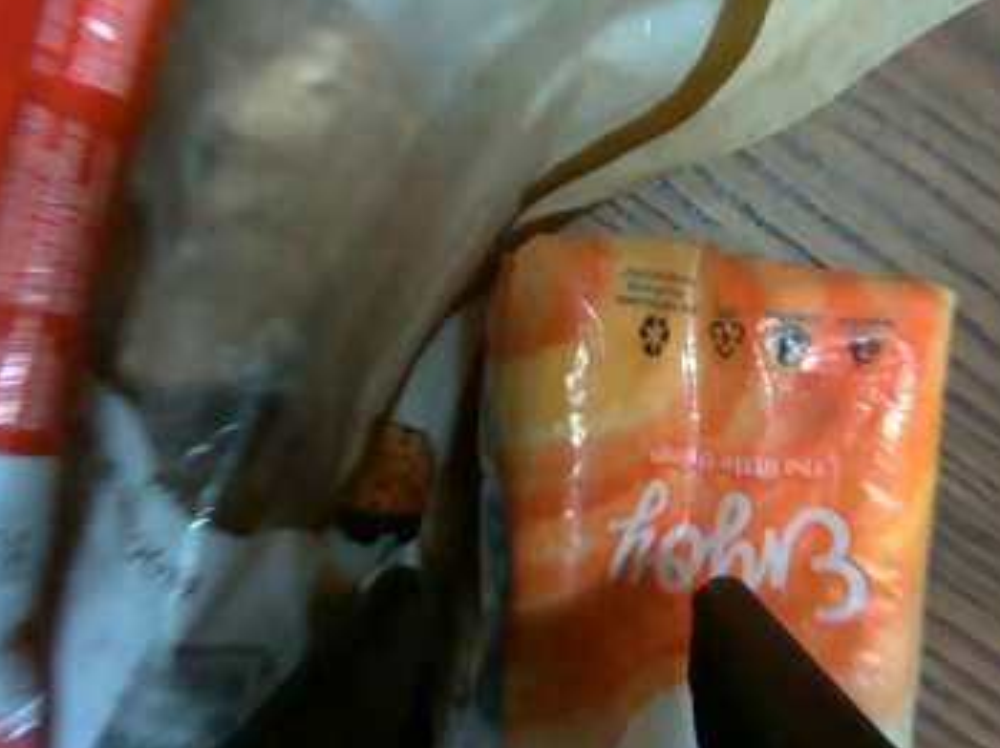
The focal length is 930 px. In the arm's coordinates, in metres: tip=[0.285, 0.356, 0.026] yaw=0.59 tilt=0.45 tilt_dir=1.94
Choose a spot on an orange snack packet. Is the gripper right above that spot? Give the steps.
Orange snack packet: at (717, 382)
Spot straight below the gripper: (568, 608)
Gap right in the picture ≈ 0.016 m
Gap up in the picture ≈ 0.023 m
Picture right, in the arm's axes = (cos(yaw), sin(yaw)) = (cos(0.59), sin(0.59)) = (0.831, 0.556)
Picture up, in the arm's axes = (-sin(yaw), cos(yaw)) = (-0.556, 0.831)
Move = gap right · picture right + gap up · picture up = 0.016 · (0.831, 0.556) + 0.023 · (-0.556, 0.831) = (0.001, 0.028) m
New position = tip + move = (0.285, 0.356) + (0.001, 0.028) = (0.286, 0.384) m
Length of the move = √(0.001² + 0.028²) = 0.028 m
Lined up (within 0.02 m)? 0.028 ≥ 0.02, so no
